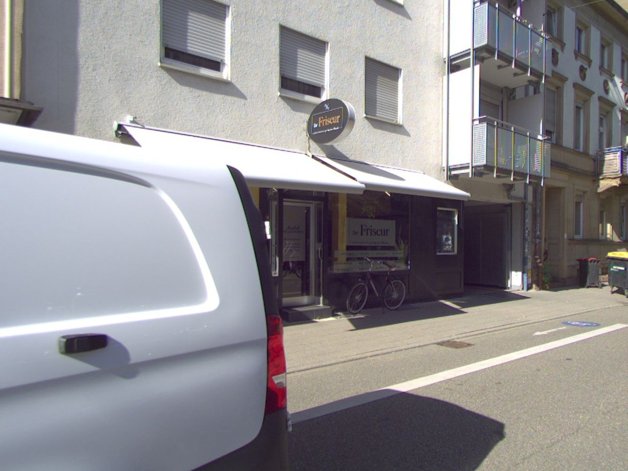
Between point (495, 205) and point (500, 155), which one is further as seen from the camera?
point (495, 205)

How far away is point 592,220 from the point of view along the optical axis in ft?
56.7

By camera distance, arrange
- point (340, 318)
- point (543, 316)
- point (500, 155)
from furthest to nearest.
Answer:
point (500, 155)
point (543, 316)
point (340, 318)

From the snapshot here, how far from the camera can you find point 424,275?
1144cm

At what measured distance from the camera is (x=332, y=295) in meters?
9.64

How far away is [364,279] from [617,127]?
15.9 metres

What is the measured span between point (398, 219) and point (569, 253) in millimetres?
7924

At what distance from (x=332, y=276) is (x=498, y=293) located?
19.7 ft

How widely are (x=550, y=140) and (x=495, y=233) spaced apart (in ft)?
11.8

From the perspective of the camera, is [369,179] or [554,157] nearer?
[369,179]

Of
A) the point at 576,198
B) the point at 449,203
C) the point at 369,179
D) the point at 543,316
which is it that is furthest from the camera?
the point at 576,198

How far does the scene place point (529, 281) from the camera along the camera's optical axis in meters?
14.3

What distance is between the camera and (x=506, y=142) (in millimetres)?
11313

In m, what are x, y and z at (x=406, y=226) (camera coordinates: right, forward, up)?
(2.33, 11.29, 0.22)

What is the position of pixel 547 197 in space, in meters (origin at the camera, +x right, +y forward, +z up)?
(8.68, 16.52, 1.36)

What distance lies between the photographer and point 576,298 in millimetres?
12683

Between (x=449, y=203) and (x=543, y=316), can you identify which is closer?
(x=543, y=316)

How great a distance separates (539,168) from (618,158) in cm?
720

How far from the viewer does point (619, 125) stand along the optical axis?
19.0 metres

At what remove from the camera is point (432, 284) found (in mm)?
11644

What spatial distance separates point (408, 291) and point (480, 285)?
586 cm

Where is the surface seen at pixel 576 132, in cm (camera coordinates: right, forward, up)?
(978, 1652, 368)

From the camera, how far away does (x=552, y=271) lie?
14680mm
